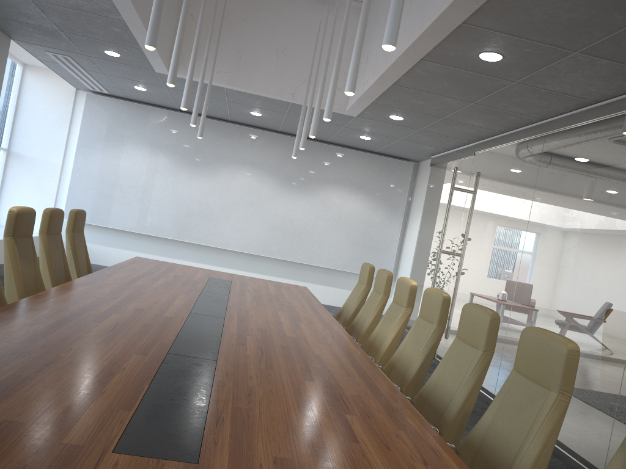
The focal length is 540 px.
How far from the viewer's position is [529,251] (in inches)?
251

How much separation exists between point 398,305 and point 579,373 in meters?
1.82

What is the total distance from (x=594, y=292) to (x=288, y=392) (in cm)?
373

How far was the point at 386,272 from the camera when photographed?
575 centimetres

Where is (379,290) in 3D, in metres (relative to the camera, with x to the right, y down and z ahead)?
(0.71, 0.60, 5.79)

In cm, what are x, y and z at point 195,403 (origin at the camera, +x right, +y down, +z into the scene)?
(-48, 69, 221)

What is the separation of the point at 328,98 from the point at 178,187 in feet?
21.8

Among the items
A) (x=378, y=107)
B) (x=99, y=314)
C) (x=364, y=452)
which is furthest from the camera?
(x=378, y=107)

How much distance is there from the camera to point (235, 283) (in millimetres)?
6301

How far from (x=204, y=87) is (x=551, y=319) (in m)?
5.81

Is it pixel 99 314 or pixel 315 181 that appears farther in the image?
pixel 315 181

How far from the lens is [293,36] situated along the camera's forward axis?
7.88 meters

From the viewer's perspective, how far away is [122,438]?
1.76m

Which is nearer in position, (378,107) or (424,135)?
(378,107)

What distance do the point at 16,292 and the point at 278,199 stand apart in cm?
682

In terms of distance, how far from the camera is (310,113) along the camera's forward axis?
21.7 feet

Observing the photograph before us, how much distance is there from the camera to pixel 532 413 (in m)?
2.61

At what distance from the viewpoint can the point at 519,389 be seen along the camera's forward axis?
9.14ft

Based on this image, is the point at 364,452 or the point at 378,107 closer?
the point at 364,452

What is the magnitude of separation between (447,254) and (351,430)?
22.2 ft

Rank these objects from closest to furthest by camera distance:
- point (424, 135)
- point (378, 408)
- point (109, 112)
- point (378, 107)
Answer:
point (378, 408)
point (378, 107)
point (424, 135)
point (109, 112)

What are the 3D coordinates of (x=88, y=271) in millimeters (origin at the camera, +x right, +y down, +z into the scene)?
(-2655, 438, 6424)

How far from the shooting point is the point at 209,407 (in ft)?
7.19
